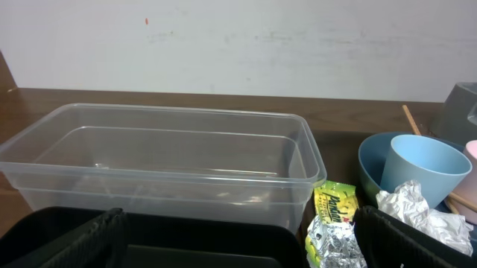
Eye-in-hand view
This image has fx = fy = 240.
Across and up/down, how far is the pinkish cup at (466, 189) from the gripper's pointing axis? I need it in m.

0.262 m right, 0.107 m down.

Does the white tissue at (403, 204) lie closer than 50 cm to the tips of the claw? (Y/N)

Y

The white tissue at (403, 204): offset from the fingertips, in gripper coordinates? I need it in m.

0.159 m right, 0.091 m down, 0.108 m forward.

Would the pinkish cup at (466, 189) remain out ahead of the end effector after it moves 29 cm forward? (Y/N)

N

